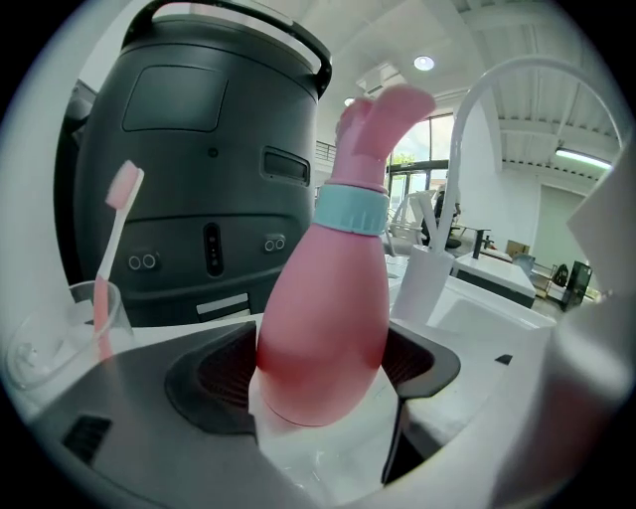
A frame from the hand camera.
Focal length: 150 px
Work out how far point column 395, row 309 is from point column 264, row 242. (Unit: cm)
25.9 cm
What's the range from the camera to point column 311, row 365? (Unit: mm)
73 mm
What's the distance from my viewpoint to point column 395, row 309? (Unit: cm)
19.6 cm
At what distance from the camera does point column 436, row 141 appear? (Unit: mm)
3460 mm
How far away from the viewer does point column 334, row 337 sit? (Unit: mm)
72 mm
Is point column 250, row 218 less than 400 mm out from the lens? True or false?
true
